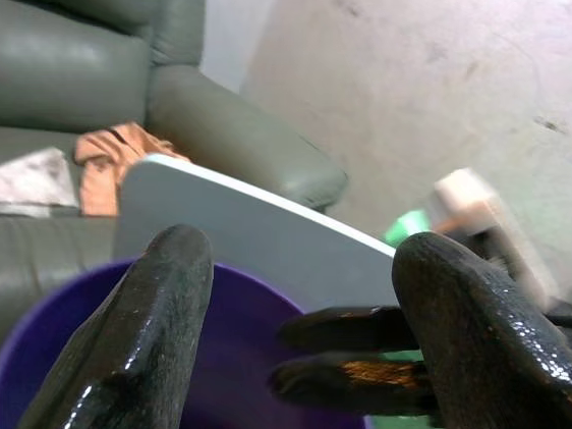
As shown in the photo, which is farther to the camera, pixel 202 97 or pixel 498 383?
pixel 202 97

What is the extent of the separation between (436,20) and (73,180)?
93.3cm

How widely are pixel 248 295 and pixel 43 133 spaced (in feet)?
2.183

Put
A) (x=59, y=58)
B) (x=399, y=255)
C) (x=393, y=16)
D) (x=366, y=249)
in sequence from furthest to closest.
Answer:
(x=393, y=16), (x=59, y=58), (x=366, y=249), (x=399, y=255)

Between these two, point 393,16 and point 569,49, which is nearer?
point 569,49

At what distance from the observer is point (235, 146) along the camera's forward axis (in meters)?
0.860

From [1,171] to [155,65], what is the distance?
48.4 cm

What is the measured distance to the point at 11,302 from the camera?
0.501 meters

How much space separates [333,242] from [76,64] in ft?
2.353

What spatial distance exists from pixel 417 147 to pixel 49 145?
0.865m

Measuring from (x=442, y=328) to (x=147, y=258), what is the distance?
2.32 inches

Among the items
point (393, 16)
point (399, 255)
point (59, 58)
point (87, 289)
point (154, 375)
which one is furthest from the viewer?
point (393, 16)

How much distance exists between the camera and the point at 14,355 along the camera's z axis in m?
0.279

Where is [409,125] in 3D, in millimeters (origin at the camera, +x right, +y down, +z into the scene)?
(328, -236, 1103)

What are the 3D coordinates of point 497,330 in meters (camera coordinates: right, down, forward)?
(0.033, 0.018, 0.064)

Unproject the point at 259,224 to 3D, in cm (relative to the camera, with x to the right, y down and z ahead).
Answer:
(-3.2, 1.2, 48.8)

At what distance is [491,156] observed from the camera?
0.962m

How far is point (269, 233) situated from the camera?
49.2cm

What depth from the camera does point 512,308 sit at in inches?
2.61

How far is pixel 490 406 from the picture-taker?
0.066 m

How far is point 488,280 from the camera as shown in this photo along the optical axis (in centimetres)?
7.2

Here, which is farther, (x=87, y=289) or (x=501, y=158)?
(x=501, y=158)

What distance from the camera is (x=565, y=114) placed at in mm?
865
